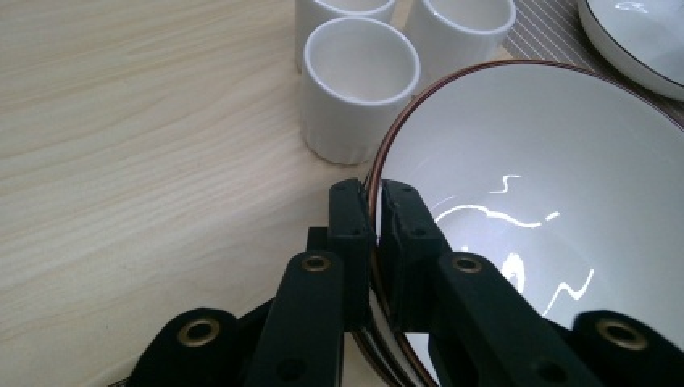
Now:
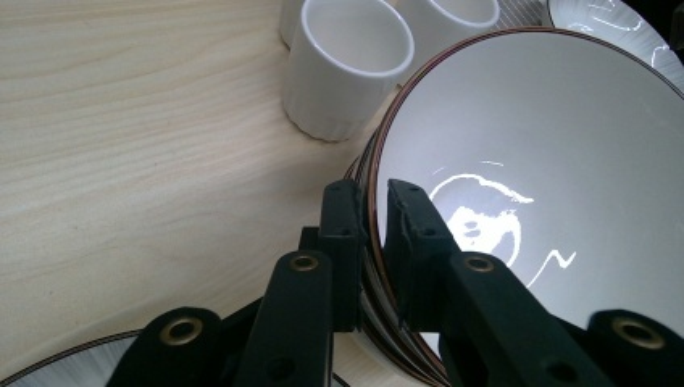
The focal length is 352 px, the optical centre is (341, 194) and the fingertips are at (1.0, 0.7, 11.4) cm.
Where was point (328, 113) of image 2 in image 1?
[341, 141]
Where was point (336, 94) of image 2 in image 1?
[345, 123]
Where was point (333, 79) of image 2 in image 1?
[339, 111]
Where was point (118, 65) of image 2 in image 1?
[153, 115]
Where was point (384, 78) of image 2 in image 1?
[387, 105]
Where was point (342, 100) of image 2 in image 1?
[352, 128]
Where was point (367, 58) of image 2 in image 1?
[371, 87]
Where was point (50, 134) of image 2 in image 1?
[101, 185]
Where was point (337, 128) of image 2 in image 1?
[354, 152]
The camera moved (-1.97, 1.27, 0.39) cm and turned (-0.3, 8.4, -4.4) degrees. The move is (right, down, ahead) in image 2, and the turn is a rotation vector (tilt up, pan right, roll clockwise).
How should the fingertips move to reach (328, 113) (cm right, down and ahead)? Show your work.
In image 1: (341, 141)
Lens distortion: small
Corrected for the turn = (341, 141) rotated by (0.3, -8.4, 4.4) degrees = (293, 137)
Parallax in x = 293 - 328 = -35 px
Pixels from centre = 293 - 341 = -48 px
Depth = (focal length * move right - pixels from centre * move ahead) / parallax = (352 * (-1.97) - (-48) * 0.39) / (-35) = (-693.44 - (-18.72)) / (-35) = -674.72 / (-35) = 19.3 cm
Right of the camera = (x - centre x) * depth / focal length = (328 - 341) * 19.3 / 352 = -0.7 cm
Down from the camera = (y - centre y) * depth / focal length = (113 - 194) * 19.3 / 352 = -4.4 cm
Offset = (right, down, depth) - fingertips = (-0.7, -4.4, 19.3) - (1.0, 0.7, 11.4) = (-1.7, -5.1, 7.9) cm
Between the fingers? no
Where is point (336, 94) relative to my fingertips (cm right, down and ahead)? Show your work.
In image 1: (345, 123)
Lens distortion: small
Corrected for the turn = (345, 123) rotated by (0.3, -8.4, 4.4) degrees = (299, 119)
Parallax in x = 299 - 336 = -37 px
Pixels from centre = 299 - 341 = -42 px
Depth = (focal length * move right - pixels from centre * move ahead) / parallax = (352 * (-1.97) - (-42) * 0.39) / (-37) = (-693.44 - (-16.38)) / (-37) = -677.06 / (-37) = 18.3 cm
Right of the camera = (x - centre x) * depth / focal length = (336 - 341) * 18.3 / 352 = -0.3 cm
Down from the camera = (y - centre y) * depth / focal length = (94 - 194) * 18.3 / 352 = -5.2 cm
Offset = (right, down, depth) - fingertips = (-0.3, -5.2, 18.3) - (1.0, 0.7, 11.4) = (-1.3, -5.9, 6.9) cm
Between the fingers? no
